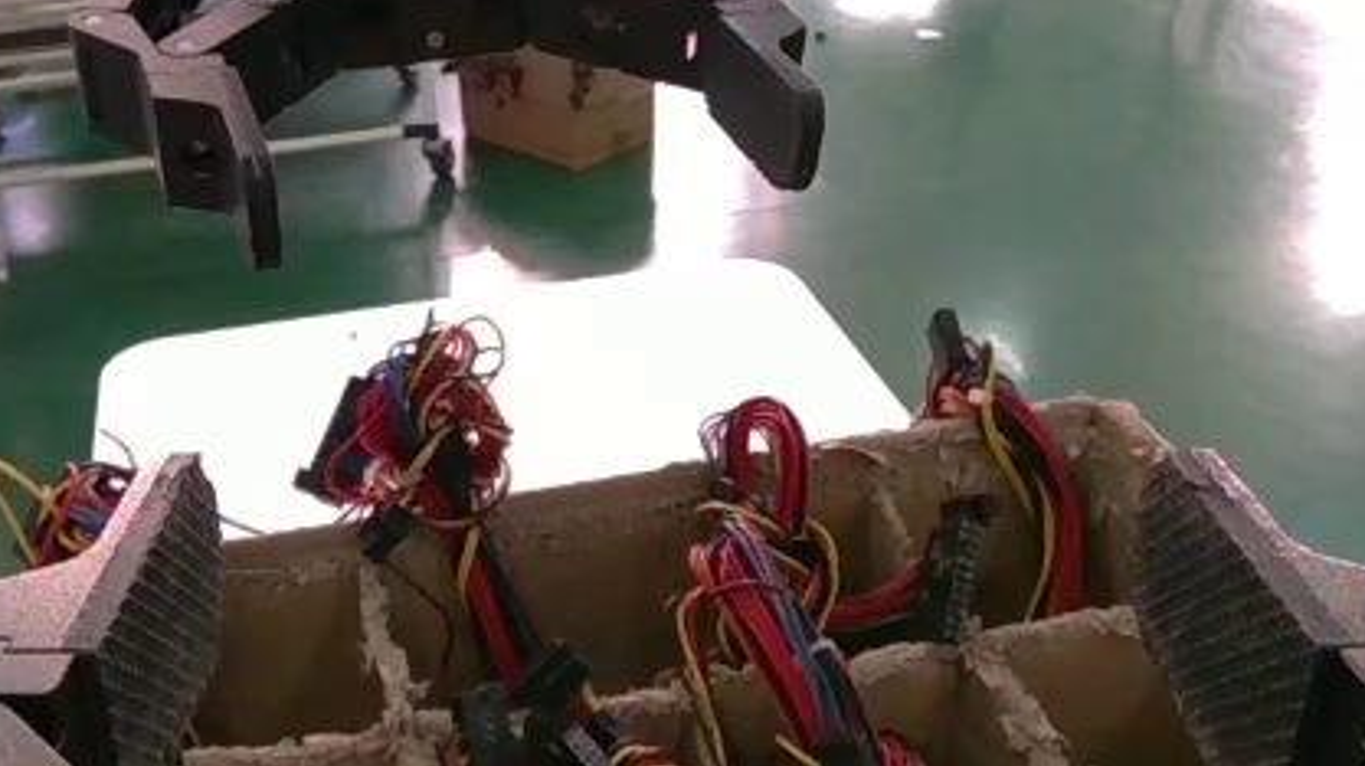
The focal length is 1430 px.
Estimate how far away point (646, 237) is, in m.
3.10
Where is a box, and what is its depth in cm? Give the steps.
Position in the image: (561, 109)
Edge pixels: (461, 87), (649, 134)
Size in the image = sqrt((649 - 461)**2 + (134 - 87)**2) = 194 px
True size ~ 47.7 cm
Distance = focal length * true size / size in the image = 1430 * 47.7 / 194 = 351.6 cm
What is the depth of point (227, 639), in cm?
49.2
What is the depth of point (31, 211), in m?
3.31
